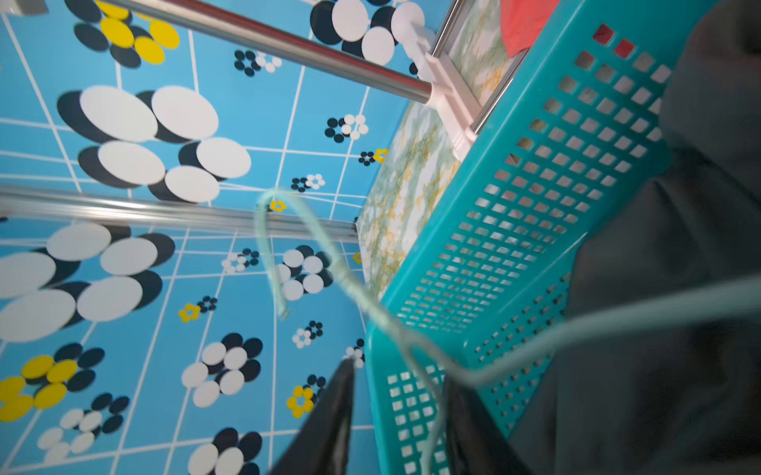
In the gripper frame, how far must I translate up or down so I'm aligned with the teal basket at pixel <569, 147>, in centimeters? No need to be exact. Leave out the unit. Positive means up.
+5
Would the gripper have to move left or right to meet the teal basket at pixel <569, 147>?
right
Along the gripper's forward direction, how far do the fingertips have left to the teal basket at pixel <569, 147>, in centimeters? No need to be exact. Leave out the unit.
10
